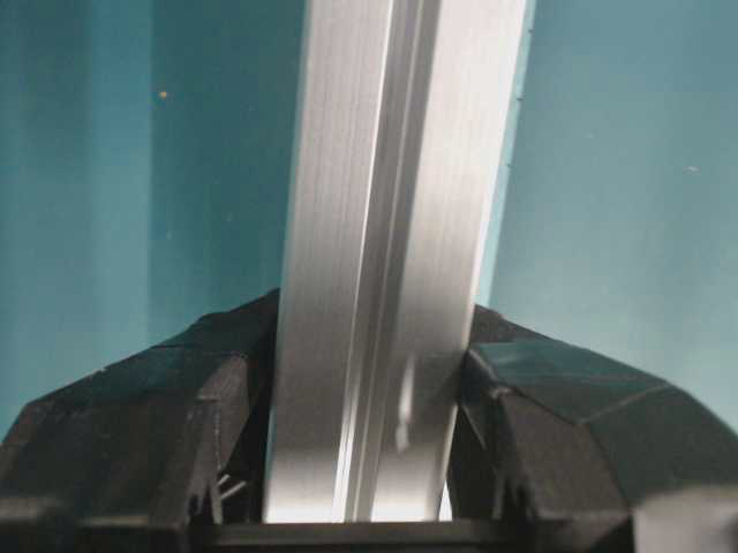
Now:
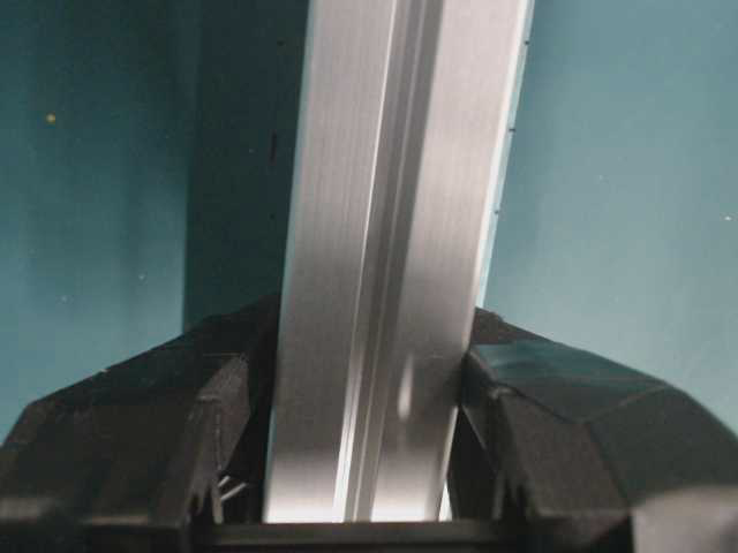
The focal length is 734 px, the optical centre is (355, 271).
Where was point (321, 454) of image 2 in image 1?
moved
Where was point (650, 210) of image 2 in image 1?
[633, 161]
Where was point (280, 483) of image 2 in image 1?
moved
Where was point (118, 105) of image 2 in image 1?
[218, 84]
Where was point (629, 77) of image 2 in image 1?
[614, 57]
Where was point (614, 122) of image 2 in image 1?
[602, 92]
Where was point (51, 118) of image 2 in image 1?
[166, 94]
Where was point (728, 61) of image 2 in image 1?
[692, 43]
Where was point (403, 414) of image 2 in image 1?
moved
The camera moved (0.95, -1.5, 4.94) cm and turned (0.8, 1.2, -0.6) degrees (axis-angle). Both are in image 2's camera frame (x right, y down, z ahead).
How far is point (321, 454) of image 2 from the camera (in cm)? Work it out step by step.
Same point in image 1: it moved, so can't triangulate
Estimated depth ~ 11.5 cm
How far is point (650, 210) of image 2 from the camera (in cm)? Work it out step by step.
Same point in image 1: (633, 161)
Lens distortion: small
Corrected for the turn = (633, 161) rotated by (-0.8, -1.2, 0.6) degrees = (616, 175)
Disparity in y = 175 - 210 = -35 px
Pixels from centre = 175 - 271 = -96 px
Depth = (focal length * move down - pixels from centre * move ahead) / disparity = (734 * (-1.5) - (-96) * 4.94) / (-35) = (-1101 - (-474.24)) / (-35) = -626.76 / (-35) = 17.9 cm
